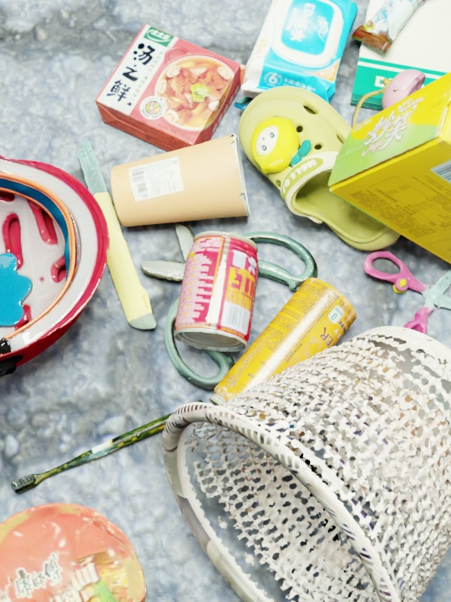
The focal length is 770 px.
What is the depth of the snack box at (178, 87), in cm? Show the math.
Edge pixels: (115, 66), (223, 116)
Physical size parallel to the image plane ~ 12.1 cm
Apparent size = sqrt((223 - 115)**2 + (116 - 66)**2) = 119 px
Depth = focal length * physical size / apparent size = 770 * 12.1 / 119 = 78.3 cm
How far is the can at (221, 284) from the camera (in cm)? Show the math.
Edge pixels: (225, 232), (209, 350)
Physical size parallel to the image plane ~ 10.6 cm
Apparent size = sqrt((225 - 209)**2 + (350 - 232)**2) = 119 px
Depth = focal length * physical size / apparent size = 770 * 10.6 / 119 = 68.6 cm
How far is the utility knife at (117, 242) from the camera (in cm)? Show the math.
Edge pixels: (80, 147), (147, 330)
Physical size parallel to the image plane ~ 19.0 cm
Apparent size = sqrt((147 - 80)**2 + (330 - 147)**2) = 195 px
Depth = focal length * physical size / apparent size = 770 * 19.0 / 195 = 75.0 cm
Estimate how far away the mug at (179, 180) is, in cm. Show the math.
Edge pixels: (110, 194), (244, 174)
Physical size parallel to the image plane ~ 12.9 cm
Apparent size = sqrt((244 - 110)**2 + (194 - 174)**2) = 135 px
Depth = focal length * physical size / apparent size = 770 * 12.9 / 135 = 73.6 cm
